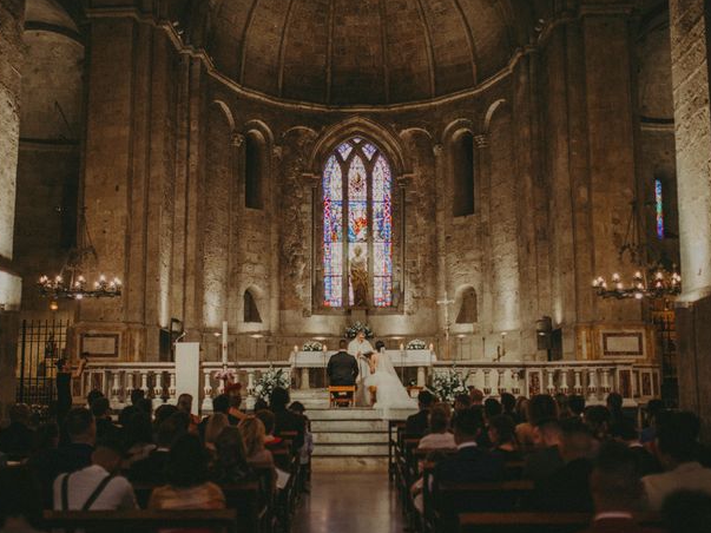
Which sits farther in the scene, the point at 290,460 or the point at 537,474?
the point at 290,460

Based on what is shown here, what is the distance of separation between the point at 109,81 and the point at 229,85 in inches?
282

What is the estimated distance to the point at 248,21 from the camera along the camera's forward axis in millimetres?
27591

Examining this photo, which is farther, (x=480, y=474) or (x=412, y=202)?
(x=412, y=202)

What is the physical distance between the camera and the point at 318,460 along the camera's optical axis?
14.9 m

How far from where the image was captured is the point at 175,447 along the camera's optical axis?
4.94 m

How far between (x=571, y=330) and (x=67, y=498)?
655 inches

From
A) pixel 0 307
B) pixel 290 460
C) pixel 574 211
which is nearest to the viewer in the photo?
pixel 290 460

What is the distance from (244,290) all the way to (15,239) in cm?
715

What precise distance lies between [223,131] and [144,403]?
17874mm

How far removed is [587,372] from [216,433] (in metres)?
12.1

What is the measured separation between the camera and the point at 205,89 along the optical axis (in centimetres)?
2539

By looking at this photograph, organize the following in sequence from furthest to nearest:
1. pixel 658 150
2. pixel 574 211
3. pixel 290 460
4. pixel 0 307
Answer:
pixel 658 150
pixel 574 211
pixel 0 307
pixel 290 460

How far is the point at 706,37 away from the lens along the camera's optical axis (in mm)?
10827

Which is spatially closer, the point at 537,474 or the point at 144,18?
the point at 537,474

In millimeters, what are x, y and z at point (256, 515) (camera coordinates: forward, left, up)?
(5933, 703, -1770)

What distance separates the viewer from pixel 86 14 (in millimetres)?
20765

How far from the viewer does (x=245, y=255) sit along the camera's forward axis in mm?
27678

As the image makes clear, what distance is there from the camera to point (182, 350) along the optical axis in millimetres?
16615

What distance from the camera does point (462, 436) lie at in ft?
21.1

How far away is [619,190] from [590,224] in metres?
1.08

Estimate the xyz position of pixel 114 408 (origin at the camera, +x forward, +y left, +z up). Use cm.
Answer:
(1761, 506, -299)

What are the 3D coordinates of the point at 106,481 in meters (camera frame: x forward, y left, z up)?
(5.18, 1.54, -1.33)
